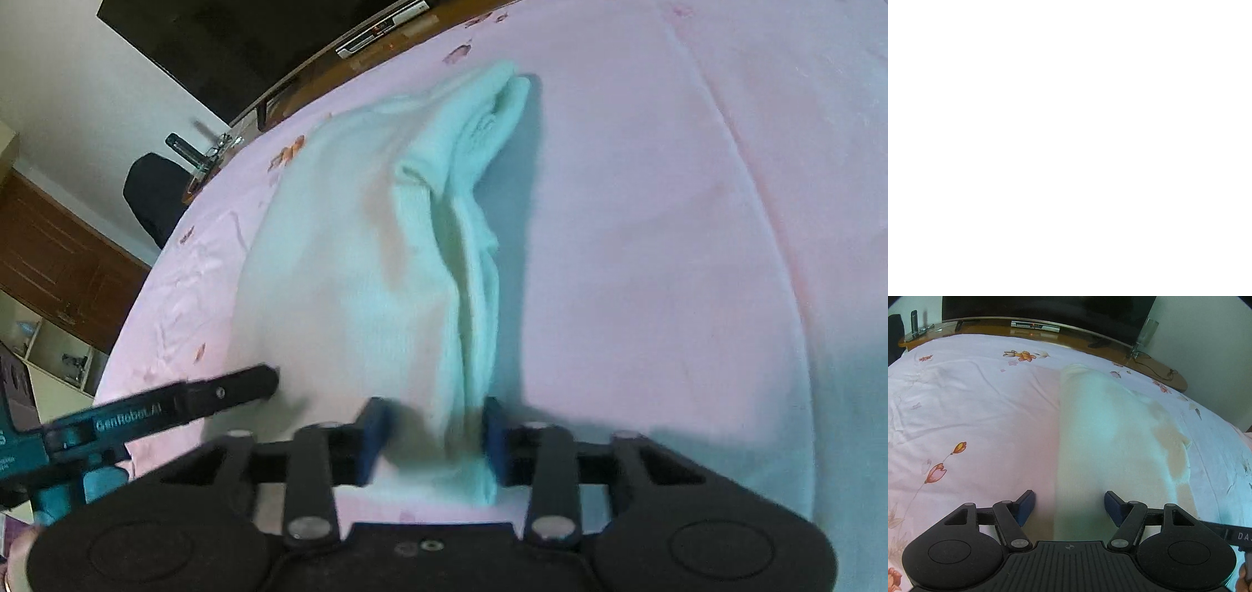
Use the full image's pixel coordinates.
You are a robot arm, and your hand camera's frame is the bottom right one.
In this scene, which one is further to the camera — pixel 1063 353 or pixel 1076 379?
pixel 1063 353

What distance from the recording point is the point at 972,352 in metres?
0.288

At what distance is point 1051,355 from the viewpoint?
1.156 feet

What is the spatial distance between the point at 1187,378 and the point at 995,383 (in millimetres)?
1379

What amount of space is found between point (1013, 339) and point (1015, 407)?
296 millimetres

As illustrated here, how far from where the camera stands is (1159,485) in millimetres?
162

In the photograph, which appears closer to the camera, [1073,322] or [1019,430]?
[1019,430]

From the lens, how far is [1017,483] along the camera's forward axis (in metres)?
0.160

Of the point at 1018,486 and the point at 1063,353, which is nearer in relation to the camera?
the point at 1018,486

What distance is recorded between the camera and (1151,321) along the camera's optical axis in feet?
2.250

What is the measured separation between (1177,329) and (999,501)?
4.356 feet

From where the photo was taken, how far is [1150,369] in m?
0.774

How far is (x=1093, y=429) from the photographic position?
172 mm

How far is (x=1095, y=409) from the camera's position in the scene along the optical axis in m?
0.197

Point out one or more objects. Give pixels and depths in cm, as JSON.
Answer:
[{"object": "set-top box", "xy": [1035, 325], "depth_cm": 71.0}, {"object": "pink floral bedsheet", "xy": [967, 405], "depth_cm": 20.0}, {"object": "small pale knit garment", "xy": [1106, 437], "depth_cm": 17.2}, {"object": "wooden TV bench", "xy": [1047, 337], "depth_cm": 71.9}]

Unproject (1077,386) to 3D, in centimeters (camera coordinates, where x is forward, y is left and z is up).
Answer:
(21.8, -1.0, 9.1)

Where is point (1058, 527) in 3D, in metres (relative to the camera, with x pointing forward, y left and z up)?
(0.128, 0.009, -0.059)

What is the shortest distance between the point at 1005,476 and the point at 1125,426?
14.5 centimetres
